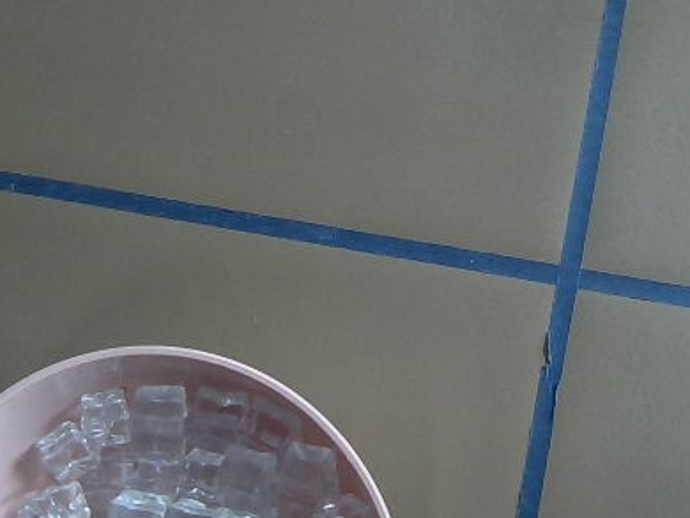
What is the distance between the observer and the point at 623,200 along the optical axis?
39.5 centimetres

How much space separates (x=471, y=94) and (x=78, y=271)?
22.0 cm

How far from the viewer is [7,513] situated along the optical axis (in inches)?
14.52

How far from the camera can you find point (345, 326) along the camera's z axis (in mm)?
407

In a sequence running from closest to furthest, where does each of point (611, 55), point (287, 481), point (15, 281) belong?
point (287, 481) → point (611, 55) → point (15, 281)

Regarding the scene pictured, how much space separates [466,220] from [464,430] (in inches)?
4.08

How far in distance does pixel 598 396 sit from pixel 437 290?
0.306 ft

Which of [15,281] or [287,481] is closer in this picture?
[287,481]

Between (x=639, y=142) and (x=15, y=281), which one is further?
(x=15, y=281)

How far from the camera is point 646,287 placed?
38.8 centimetres

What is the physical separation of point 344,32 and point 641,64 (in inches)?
5.93

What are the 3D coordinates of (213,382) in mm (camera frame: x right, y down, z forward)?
(-57, 54, 361)

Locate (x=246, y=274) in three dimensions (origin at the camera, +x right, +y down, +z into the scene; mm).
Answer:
(-49, 8, 417)

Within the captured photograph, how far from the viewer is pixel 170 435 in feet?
1.192

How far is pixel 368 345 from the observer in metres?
0.404

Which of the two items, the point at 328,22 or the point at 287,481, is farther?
the point at 328,22

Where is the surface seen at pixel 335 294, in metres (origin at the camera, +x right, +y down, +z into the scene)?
(-0.005, 0.018, 0.409)

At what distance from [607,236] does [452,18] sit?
0.445 feet

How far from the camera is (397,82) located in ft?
1.374

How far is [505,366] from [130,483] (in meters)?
0.181

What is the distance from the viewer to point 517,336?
394mm

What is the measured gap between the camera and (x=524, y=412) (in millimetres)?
389

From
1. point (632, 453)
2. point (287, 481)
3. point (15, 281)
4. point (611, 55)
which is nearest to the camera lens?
point (287, 481)
